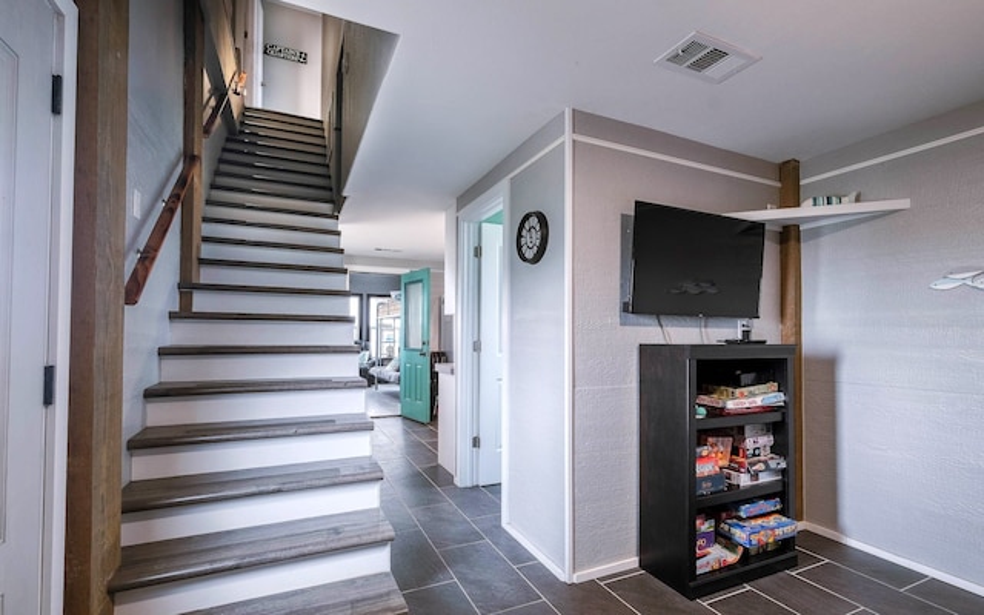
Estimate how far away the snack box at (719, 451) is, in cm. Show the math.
Edges: (720, 435), (720, 467)
Actual size ≈ 17.1 cm
Size in pixels = 467 - 435 = 32 px
Focal length ≈ 460 px
Distance = focal length × actual size / size in pixels = 460 × 17.1 / 32 = 245.8 cm
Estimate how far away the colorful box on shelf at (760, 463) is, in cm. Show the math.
Edges: (729, 464), (786, 462)
Actual size ≈ 30.9 cm
Size in pixels = √((786 - 729)² + (464 - 462)²) = 57 px
Distance = focal length × actual size / size in pixels = 460 × 30.9 / 57 = 249.4 cm
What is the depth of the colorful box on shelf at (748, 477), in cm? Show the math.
Edges: (724, 476), (781, 478)
Actual size ≈ 29.9 cm
Size in pixels = √((781 - 724)² + (478 - 476)²) = 57 px
Distance = focal length × actual size / size in pixels = 460 × 29.9 / 57 = 241.3 cm
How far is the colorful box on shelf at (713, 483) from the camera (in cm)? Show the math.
Edges: (696, 487), (726, 480)
Actual size ≈ 15.8 cm
Size in pixels = √((726 - 696)² + (487 - 480)²) = 31 px
Distance = focal length × actual size / size in pixels = 460 × 15.8 / 31 = 234.5 cm
